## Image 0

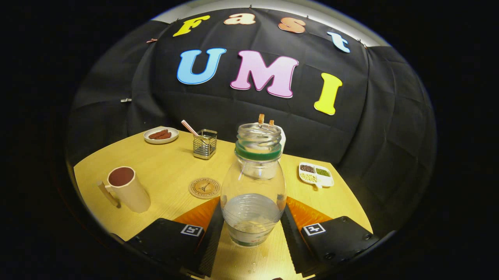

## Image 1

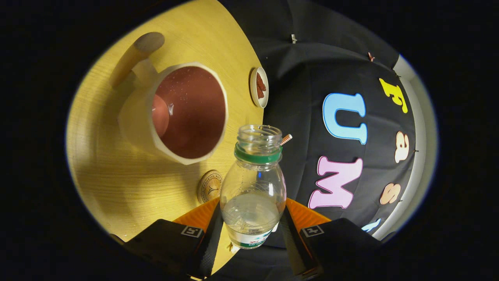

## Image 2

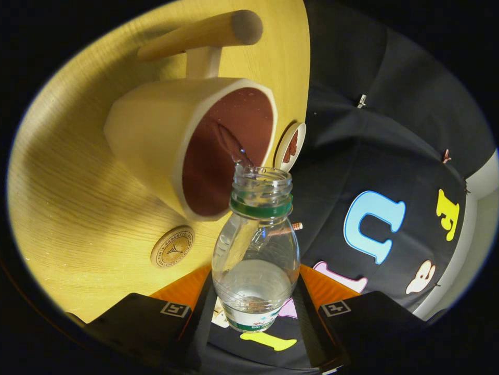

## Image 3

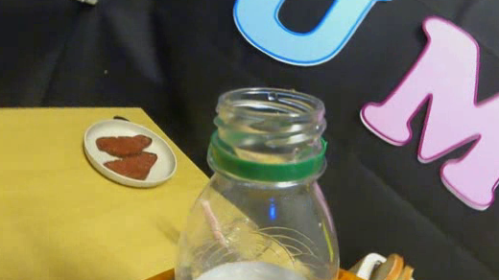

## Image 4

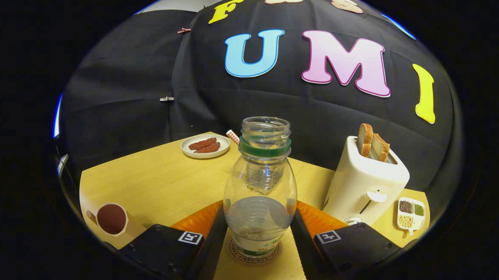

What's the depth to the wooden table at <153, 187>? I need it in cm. 30.4 centimeters.
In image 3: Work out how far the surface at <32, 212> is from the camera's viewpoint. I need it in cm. 38.0 centimeters.
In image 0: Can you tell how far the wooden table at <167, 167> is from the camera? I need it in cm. 36.6 centimeters.
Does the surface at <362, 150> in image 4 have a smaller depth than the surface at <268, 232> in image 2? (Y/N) N.
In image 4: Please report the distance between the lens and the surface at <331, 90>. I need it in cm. 41.4 centimeters.
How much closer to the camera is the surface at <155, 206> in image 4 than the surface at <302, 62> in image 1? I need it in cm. 40.7 centimeters.
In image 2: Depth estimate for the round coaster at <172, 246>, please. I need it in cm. 22.9 centimeters.
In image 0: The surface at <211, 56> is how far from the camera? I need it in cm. 56.1 centimeters.
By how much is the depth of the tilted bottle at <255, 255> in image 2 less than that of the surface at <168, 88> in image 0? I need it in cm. 56.6 centimeters.
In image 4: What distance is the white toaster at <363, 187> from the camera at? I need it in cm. 13.7 centimeters.
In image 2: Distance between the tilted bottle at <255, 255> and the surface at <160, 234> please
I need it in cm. 18.1 centimeters.
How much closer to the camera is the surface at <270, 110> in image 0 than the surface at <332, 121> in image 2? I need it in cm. 10.5 centimeters.
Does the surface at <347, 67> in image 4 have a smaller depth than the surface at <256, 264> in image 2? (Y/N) N.
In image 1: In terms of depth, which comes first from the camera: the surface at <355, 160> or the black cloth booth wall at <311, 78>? The surface at <355, 160>.
